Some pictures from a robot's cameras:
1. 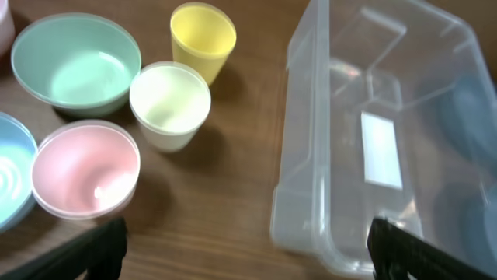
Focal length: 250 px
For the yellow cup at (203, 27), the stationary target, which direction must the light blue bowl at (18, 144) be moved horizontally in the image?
right
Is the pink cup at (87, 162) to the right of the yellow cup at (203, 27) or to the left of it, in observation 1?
left
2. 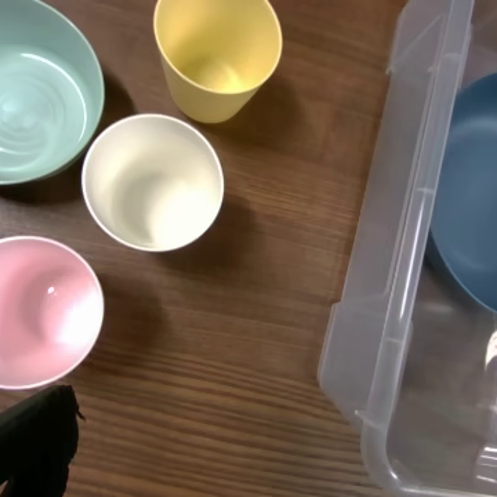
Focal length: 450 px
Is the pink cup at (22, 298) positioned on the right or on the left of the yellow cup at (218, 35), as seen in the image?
left
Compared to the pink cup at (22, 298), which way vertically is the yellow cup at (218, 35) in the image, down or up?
up
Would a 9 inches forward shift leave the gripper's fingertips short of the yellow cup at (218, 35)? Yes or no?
yes
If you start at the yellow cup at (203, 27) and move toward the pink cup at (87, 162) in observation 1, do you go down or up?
down
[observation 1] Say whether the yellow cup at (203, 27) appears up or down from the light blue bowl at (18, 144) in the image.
up
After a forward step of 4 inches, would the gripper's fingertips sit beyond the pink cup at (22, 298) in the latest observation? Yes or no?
no
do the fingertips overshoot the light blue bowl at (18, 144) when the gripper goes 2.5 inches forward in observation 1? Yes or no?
no
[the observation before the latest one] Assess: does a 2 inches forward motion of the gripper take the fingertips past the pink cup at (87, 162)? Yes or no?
no
